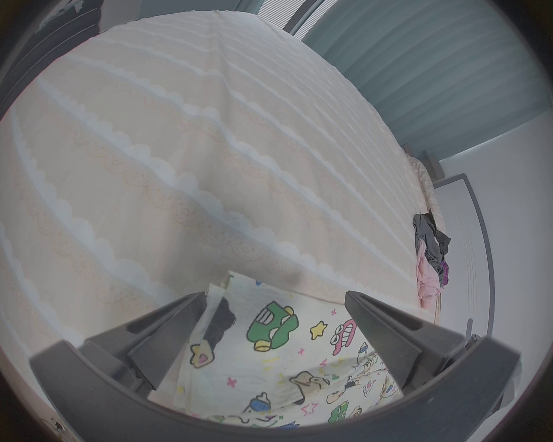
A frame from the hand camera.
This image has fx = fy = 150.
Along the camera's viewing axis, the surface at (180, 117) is 4.9 in out.
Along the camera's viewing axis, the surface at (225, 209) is 5.1 in out.
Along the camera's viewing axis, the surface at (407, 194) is 21.1 in out.
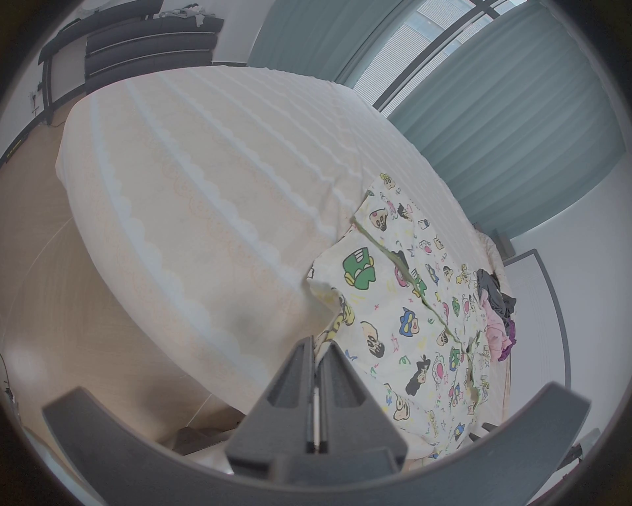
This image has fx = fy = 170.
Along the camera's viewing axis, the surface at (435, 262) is 13.8 in out.
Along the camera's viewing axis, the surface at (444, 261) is 15.2 in out.
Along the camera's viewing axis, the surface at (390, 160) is 18.9 in out.
